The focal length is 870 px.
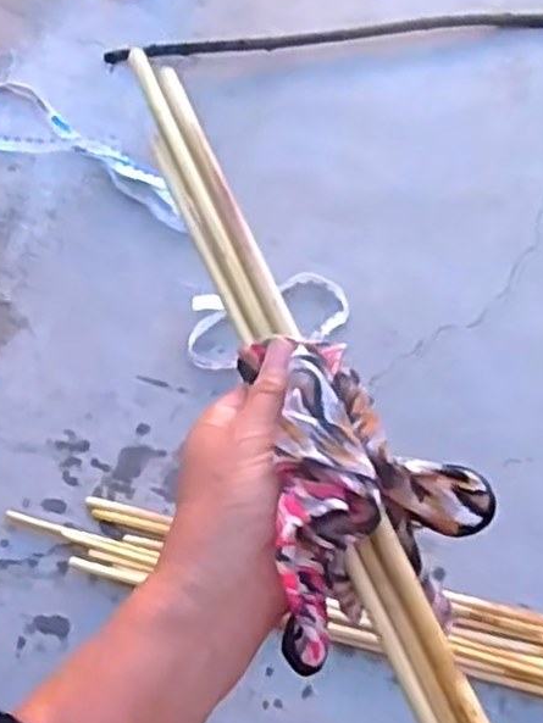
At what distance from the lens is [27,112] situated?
110.3 centimetres

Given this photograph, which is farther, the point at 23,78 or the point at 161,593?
the point at 23,78

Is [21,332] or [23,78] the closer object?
[21,332]

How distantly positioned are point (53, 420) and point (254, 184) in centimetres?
40.4

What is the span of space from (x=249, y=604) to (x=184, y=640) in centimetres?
2.8

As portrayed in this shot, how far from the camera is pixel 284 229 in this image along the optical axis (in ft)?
3.448

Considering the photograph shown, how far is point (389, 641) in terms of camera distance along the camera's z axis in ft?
1.138

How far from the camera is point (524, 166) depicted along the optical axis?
3.580 feet

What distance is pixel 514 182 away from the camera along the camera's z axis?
1.080m

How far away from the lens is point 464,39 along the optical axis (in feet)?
3.970

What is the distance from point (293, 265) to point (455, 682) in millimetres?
731

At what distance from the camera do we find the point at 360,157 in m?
1.117

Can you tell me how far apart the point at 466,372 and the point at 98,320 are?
1.302 feet

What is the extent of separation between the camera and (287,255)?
103.1 cm

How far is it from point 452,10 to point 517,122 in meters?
0.223

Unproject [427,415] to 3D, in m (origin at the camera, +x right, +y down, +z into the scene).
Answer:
(0.160, 0.056, 0.919)

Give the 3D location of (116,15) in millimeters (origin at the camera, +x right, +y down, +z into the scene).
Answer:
(-217, -481, 1202)

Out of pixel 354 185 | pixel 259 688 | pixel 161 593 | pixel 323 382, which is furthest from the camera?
pixel 354 185

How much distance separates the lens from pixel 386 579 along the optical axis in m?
0.354

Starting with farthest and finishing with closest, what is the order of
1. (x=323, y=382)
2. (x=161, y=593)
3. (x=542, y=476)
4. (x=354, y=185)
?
(x=354, y=185) > (x=542, y=476) > (x=323, y=382) > (x=161, y=593)

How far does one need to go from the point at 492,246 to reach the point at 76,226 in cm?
48.3

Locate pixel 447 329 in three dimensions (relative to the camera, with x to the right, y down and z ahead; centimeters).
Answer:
(18.5, -3.3, 94.9)

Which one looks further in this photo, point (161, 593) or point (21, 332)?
point (21, 332)
